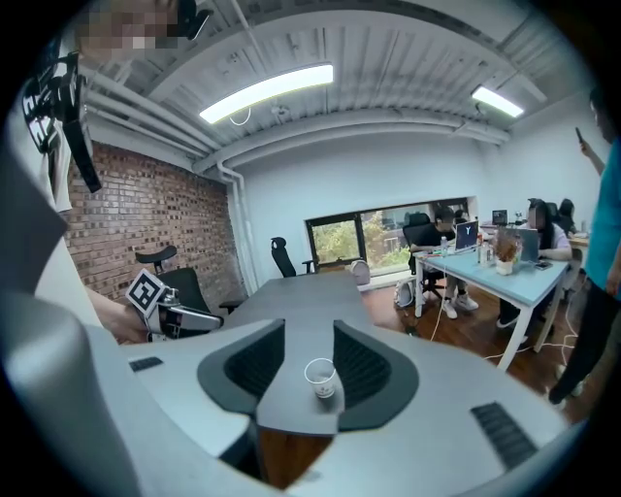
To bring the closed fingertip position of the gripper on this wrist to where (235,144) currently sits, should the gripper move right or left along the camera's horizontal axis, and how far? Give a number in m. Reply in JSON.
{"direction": "left", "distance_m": 1.027}

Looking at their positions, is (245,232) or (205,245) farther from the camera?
(245,232)

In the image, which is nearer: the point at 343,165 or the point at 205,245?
the point at 205,245

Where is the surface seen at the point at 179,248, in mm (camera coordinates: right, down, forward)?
(-1589, 9, 1423)

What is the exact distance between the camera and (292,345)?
512 millimetres

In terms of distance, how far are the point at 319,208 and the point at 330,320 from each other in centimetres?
203.1

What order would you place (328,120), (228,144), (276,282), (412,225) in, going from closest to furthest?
1. (276,282)
2. (328,120)
3. (412,225)
4. (228,144)

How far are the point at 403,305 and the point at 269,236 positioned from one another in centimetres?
230.6

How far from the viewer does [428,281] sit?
5.549ft

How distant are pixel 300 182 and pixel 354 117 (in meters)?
1.28

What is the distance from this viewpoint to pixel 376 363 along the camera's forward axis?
0.202ft

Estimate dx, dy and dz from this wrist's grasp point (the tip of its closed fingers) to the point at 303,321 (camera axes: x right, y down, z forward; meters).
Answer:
(-0.029, 0.307, 0.556)

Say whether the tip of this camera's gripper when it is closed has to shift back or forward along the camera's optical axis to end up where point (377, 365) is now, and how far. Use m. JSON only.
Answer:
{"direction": "back", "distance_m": 0.046}

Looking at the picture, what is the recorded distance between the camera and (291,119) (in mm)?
1936

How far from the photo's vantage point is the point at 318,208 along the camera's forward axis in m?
2.40

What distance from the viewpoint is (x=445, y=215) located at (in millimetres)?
1239

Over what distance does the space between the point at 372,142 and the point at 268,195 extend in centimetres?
208.1

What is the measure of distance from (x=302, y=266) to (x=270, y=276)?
0.63 m

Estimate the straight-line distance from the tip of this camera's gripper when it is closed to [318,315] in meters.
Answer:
0.65

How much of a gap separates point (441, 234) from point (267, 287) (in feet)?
6.47

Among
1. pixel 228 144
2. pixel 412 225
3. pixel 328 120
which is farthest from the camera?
pixel 228 144

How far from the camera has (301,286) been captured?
1128mm

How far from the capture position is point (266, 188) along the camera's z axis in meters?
2.42

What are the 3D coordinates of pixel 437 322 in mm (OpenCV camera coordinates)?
(1353, 809, 1179)

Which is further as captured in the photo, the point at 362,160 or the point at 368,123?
the point at 362,160

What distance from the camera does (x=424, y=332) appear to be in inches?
44.53

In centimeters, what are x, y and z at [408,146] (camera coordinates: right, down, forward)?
(182.6, -188.2, 210.7)
